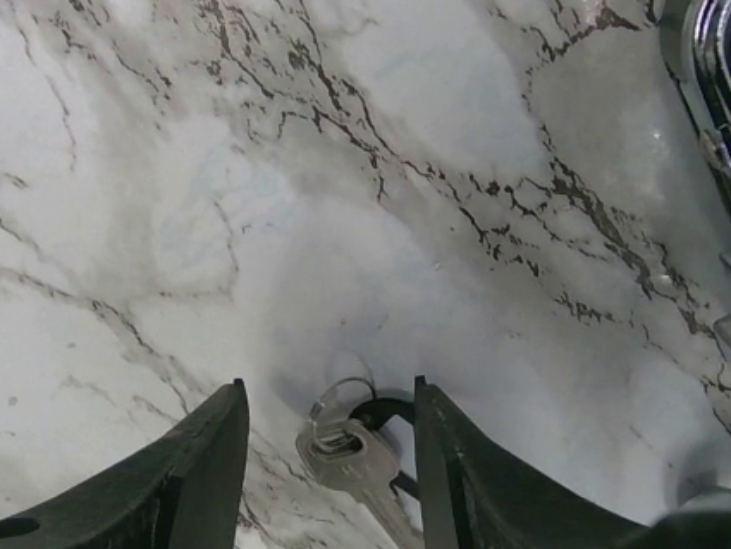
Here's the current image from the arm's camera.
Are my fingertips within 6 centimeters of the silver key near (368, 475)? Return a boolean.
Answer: True
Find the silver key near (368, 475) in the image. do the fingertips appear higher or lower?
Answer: Higher
